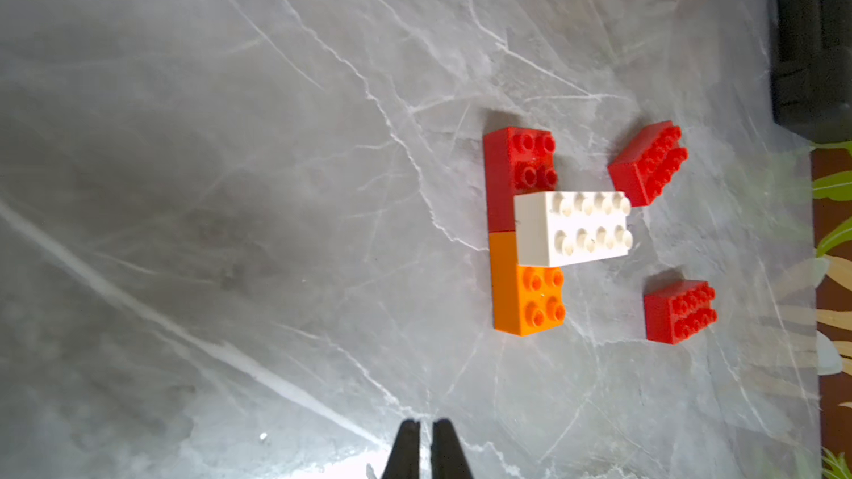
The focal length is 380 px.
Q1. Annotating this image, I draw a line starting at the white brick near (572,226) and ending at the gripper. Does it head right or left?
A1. left

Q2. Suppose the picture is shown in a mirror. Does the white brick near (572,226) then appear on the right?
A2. no

